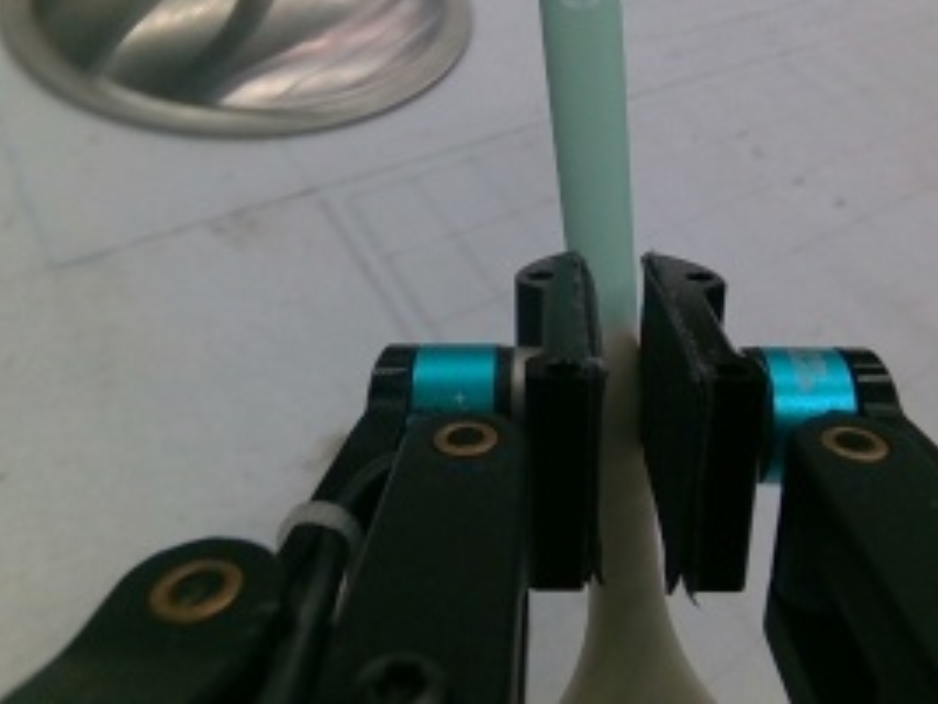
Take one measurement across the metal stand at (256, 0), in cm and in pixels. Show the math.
True span ≈ 14.7 cm
Endpoints: (1, 0), (463, 0)
Span in the image = 463 - 1 = 462 px
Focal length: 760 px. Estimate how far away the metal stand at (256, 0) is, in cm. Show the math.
Depth = focal length * true span / span in the image = 760 * 14.7 / 462 = 24.2 cm
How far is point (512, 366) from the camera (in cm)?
8.5
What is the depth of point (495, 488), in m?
0.06
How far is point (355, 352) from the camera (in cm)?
17.5
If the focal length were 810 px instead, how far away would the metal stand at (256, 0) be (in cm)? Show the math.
Depth = focal length * true span / span in the image = 810 * 14.7 / 462 = 25.8 cm
